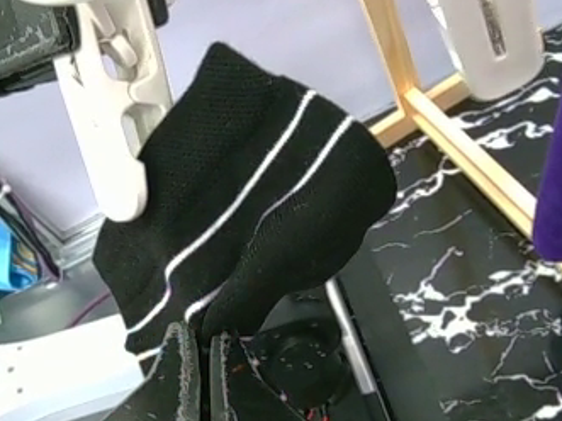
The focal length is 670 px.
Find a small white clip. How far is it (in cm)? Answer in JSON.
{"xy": [114, 85], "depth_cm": 13.9}
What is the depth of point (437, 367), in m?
0.51
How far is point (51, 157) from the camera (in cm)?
71.1
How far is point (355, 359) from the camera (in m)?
0.53
